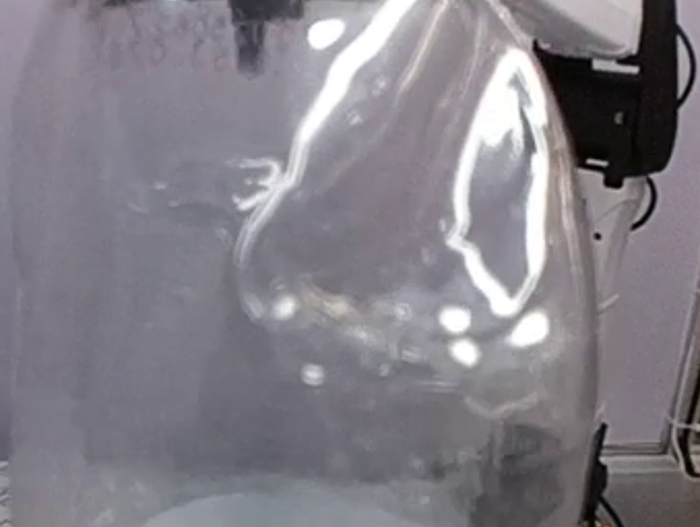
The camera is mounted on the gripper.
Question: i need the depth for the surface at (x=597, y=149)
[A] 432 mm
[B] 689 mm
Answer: [A] 432 mm

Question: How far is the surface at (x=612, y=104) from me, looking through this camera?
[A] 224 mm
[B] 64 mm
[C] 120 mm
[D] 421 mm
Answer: [D] 421 mm

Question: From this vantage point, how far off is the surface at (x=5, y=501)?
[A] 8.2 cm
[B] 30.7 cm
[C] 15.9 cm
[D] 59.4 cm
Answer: [D] 59.4 cm

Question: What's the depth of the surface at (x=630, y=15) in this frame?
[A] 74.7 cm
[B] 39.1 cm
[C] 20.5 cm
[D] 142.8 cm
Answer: [B] 39.1 cm

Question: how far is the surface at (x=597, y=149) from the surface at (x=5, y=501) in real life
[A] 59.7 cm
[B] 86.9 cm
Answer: [A] 59.7 cm

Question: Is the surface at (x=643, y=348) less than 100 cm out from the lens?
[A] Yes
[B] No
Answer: [A] Yes

